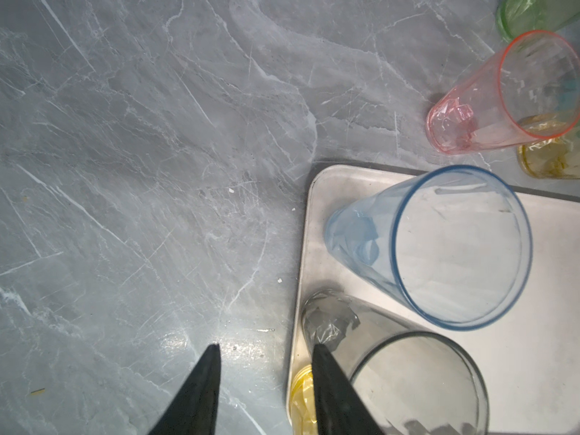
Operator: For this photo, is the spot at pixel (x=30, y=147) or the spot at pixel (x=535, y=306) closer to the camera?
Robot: spot at pixel (x=30, y=147)
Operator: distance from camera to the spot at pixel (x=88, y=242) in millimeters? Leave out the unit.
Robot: 227
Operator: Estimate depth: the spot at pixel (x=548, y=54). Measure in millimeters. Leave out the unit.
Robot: 236
